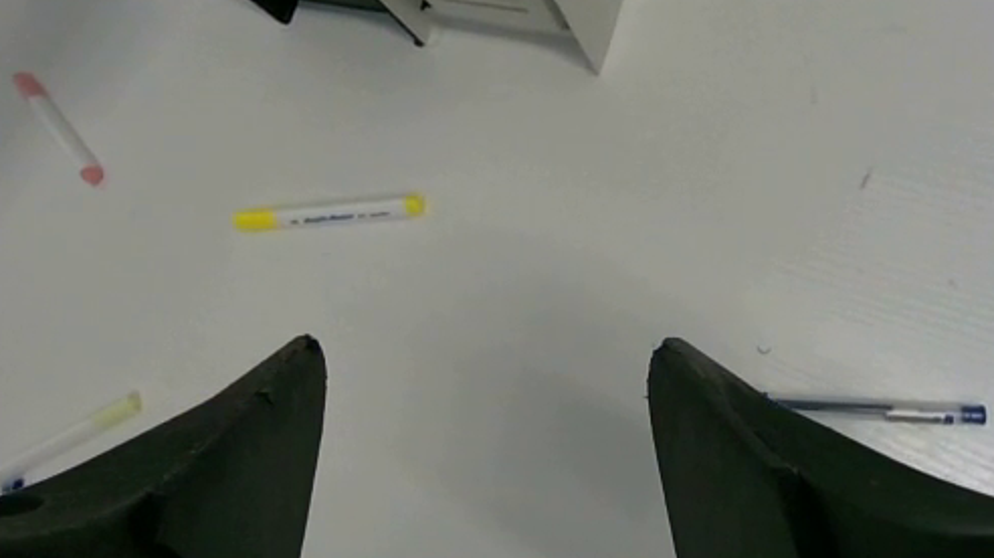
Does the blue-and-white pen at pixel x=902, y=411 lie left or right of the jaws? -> right
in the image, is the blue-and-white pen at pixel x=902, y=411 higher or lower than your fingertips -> lower
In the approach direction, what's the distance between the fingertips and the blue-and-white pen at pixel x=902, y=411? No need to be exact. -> 3 inches
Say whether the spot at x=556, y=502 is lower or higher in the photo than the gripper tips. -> lower
